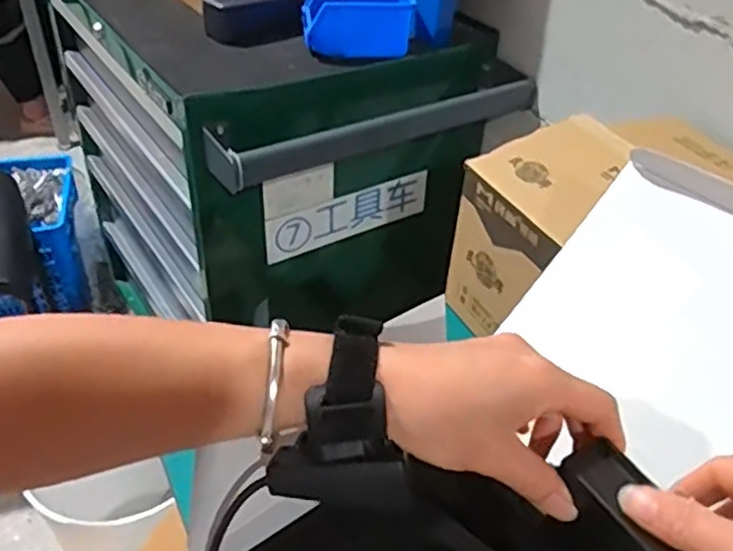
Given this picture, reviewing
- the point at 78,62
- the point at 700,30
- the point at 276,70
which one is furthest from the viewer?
the point at 78,62

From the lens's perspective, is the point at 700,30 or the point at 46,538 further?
the point at 46,538

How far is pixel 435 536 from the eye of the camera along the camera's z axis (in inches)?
17.40

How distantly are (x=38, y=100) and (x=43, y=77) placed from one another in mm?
132

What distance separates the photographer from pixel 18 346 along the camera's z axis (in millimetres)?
301

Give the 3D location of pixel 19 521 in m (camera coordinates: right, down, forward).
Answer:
(-0.673, 0.477, 1.380)

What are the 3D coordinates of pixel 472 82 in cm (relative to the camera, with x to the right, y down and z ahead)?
(15.2, -27.5, 100.6)

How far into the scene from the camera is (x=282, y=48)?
93.1 cm

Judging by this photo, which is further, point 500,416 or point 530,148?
point 530,148

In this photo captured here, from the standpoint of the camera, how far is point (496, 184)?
24.32 inches

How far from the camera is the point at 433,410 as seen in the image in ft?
1.055

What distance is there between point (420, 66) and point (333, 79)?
0.141 metres

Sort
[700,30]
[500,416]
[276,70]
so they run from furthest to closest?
[276,70]
[700,30]
[500,416]

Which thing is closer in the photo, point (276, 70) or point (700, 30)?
point (700, 30)

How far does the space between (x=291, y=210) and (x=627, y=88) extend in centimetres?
43.8

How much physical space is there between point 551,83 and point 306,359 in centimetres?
70.7

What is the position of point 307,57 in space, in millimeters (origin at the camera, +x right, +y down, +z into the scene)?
(-76, -281, 914)

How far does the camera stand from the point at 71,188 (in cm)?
175.9

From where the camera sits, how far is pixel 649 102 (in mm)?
779

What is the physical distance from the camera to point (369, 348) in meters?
0.329

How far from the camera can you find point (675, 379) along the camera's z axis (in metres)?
0.463

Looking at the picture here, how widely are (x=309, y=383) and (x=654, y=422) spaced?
0.261 meters

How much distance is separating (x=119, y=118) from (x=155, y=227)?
0.249 m
